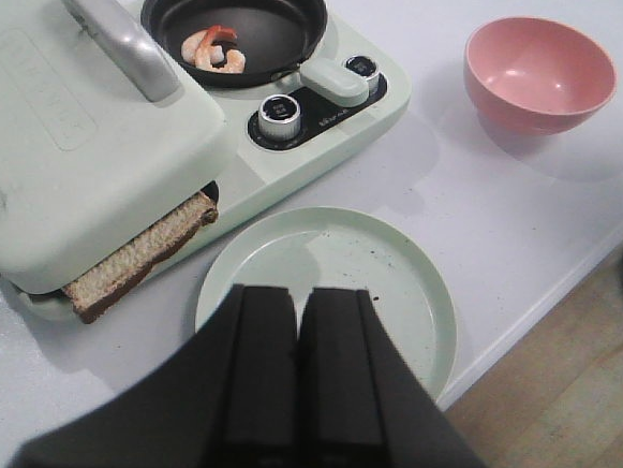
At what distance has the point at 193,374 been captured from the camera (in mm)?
81

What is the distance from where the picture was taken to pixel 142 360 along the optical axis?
379 mm

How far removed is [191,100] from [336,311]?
0.859 feet

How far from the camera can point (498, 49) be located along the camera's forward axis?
0.53 m

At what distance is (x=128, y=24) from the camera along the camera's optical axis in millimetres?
317

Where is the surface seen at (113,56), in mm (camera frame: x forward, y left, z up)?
(350, 133, 119)

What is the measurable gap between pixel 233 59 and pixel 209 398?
42.5 centimetres

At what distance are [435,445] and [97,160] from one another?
0.30m

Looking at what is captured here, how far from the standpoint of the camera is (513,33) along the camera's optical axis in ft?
1.72

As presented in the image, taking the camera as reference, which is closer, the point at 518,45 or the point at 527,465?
the point at 518,45

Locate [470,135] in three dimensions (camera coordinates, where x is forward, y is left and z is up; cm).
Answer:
(51.5, -15.4, 9.6)

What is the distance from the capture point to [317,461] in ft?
0.23

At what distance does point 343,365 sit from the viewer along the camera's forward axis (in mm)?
88

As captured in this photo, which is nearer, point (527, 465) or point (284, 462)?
point (284, 462)

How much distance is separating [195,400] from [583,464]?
4.039 feet

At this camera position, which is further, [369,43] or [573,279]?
[369,43]

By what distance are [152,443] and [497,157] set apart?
1.601ft

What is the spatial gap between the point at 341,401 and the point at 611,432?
126.7 centimetres

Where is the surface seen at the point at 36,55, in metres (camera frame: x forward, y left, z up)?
(0.369, 0.194, 0.127)

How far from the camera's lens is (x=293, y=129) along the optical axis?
1.340 ft

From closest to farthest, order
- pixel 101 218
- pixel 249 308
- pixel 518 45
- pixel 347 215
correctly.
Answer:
pixel 249 308
pixel 101 218
pixel 347 215
pixel 518 45

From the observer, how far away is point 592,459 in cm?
109.3

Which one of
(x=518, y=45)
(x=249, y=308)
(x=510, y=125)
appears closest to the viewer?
(x=249, y=308)
